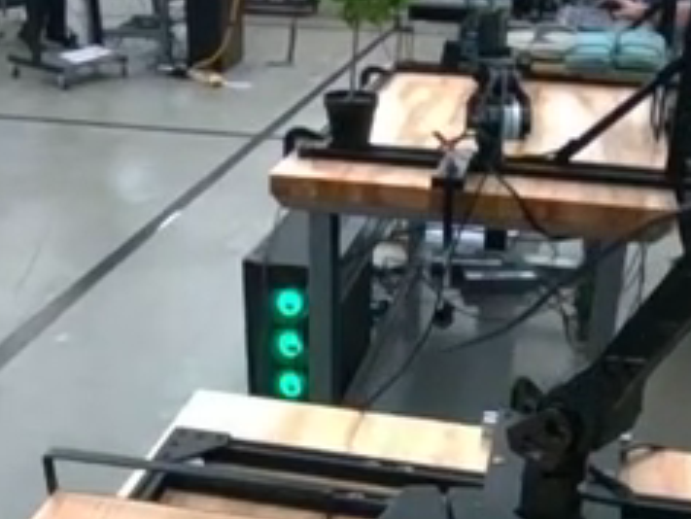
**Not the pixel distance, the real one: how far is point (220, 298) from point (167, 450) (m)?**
2.50

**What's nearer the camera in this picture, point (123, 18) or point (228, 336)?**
point (228, 336)

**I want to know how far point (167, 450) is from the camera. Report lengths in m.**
0.95

